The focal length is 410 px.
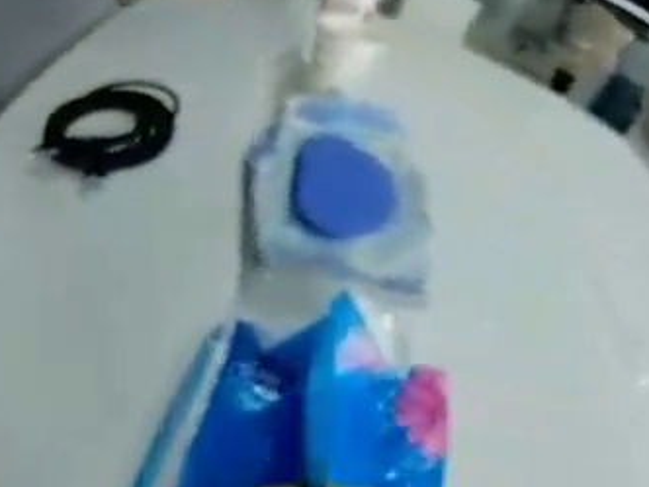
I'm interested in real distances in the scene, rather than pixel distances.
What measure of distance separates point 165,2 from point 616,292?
692 mm

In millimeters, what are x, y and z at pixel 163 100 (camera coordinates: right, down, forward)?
(-135, -126, 324)

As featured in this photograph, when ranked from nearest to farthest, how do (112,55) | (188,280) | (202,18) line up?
(188,280) → (112,55) → (202,18)

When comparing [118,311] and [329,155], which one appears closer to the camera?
[118,311]

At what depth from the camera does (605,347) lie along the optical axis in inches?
11.49

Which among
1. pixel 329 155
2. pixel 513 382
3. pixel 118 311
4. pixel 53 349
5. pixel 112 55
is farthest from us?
pixel 112 55

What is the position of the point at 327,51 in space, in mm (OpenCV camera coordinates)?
(4, -171, 343)

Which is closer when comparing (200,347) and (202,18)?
(200,347)

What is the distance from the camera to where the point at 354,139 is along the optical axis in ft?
1.10

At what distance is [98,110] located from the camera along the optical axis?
291 millimetres

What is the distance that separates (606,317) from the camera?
1.050 feet

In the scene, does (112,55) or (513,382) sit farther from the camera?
(112,55)

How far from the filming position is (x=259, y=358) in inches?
6.24

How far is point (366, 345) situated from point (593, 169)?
640 millimetres

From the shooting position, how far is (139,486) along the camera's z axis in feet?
0.45

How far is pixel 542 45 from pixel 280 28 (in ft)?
15.90

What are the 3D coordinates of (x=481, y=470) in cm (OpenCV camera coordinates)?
(8.7, 11.9, 18.8)

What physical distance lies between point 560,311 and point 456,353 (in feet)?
0.43

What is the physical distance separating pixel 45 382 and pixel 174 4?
0.56 metres

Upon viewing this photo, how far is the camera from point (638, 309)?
0.35 metres

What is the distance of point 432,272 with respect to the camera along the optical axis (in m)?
0.28

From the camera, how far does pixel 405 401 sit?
0.464 ft

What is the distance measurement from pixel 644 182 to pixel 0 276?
1.05 m
